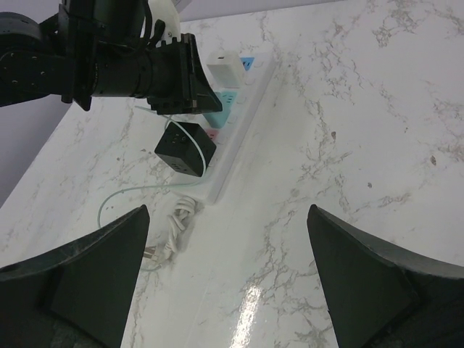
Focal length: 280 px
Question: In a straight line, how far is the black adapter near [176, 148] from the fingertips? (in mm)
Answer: ~270 mm

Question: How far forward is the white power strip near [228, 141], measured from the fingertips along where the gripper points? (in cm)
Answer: ~25.6 cm

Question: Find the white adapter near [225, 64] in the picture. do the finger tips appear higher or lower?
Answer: lower

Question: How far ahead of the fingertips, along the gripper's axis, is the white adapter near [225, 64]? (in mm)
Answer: ~354 mm

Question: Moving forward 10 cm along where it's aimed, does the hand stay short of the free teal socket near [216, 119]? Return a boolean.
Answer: true

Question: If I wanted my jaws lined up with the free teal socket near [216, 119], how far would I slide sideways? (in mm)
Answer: 19 mm to the left

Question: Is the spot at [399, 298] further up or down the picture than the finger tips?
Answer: down

